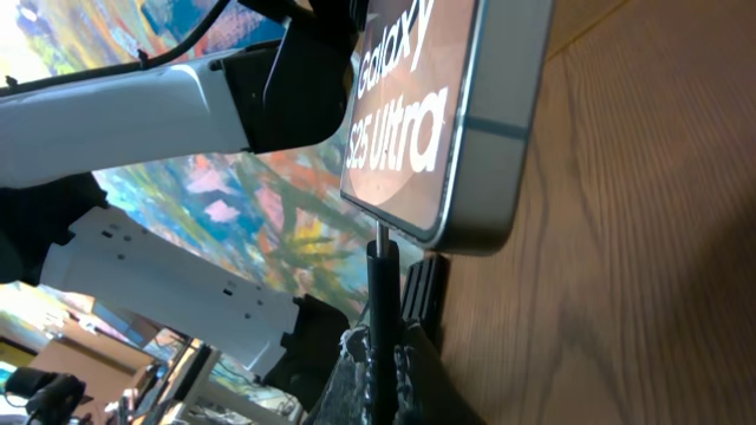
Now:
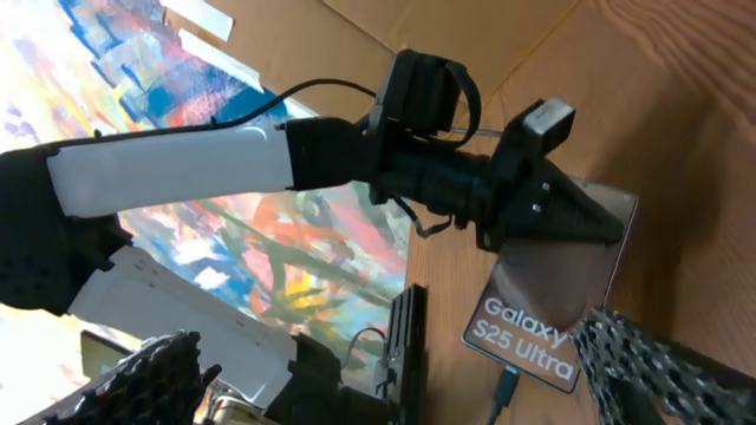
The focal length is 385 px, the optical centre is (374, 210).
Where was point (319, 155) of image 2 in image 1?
moved
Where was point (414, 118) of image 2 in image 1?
moved
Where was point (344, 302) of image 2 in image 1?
[352, 255]
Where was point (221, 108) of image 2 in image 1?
[250, 31]
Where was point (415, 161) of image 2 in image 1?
moved
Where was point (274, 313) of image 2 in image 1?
[280, 255]
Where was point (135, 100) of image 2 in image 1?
[158, 10]
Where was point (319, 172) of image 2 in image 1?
moved
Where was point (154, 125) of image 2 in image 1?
[176, 41]
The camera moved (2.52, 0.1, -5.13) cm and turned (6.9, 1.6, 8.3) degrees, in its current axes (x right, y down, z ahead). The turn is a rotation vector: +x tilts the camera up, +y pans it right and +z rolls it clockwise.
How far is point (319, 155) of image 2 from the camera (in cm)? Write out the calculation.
In image 1: it moved, so can't triangulate
Depth ≈ 30.7 cm
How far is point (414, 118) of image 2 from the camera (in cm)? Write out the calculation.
In image 1: it moved, so can't triangulate
Depth ≈ 32.6 cm
